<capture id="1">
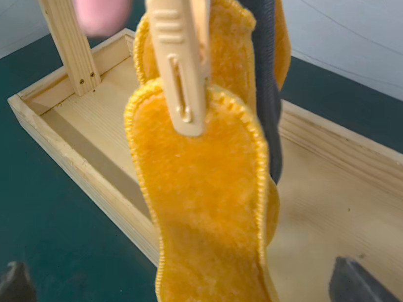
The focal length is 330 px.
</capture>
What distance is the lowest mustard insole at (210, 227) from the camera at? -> 13.8 centimetres.
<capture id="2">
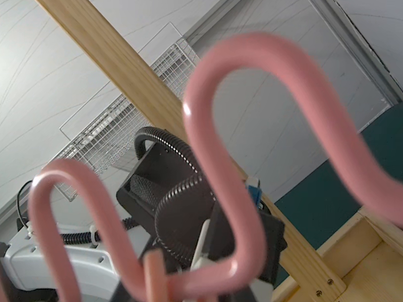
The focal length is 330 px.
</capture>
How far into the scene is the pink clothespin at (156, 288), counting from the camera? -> 7.5 centimetres.
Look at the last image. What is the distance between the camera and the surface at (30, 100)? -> 76.3 centimetres.
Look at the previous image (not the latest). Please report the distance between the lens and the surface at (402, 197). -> 40.4 centimetres.
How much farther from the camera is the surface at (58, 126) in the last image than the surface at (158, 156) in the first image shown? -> 66.1 centimetres.
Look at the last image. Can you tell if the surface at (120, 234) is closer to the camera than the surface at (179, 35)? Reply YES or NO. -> YES.
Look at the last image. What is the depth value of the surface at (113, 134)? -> 78.3 centimetres.
